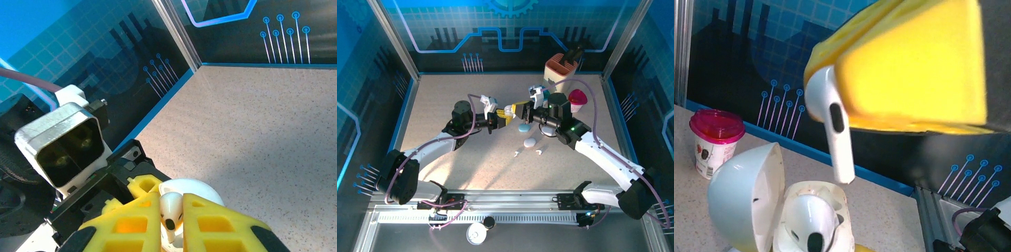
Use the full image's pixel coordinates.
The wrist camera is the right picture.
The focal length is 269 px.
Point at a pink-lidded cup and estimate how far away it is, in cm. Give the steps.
Pixel: (714, 141)
Edge pixels: (695, 145), (740, 139)
Size in the image = √((740 - 695)² + (145 - 139)²) = 45 px
True size ≈ 7.9 cm
Depth = focal length · true size / size in the image = 269 · 7.9 / 45 = 47.2 cm
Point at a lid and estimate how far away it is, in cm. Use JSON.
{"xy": [744, 206], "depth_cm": 6.3}
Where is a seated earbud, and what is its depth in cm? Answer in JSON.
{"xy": [813, 230], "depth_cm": 6.3}
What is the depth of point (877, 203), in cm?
60.5
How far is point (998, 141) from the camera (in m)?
0.63
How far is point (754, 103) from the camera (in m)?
0.75
